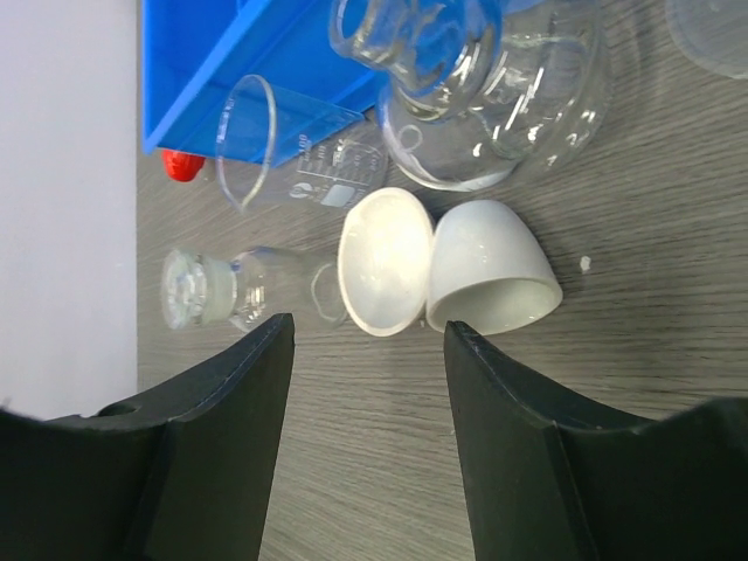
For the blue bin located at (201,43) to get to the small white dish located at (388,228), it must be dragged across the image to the right.
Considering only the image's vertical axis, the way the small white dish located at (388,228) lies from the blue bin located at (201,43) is down.
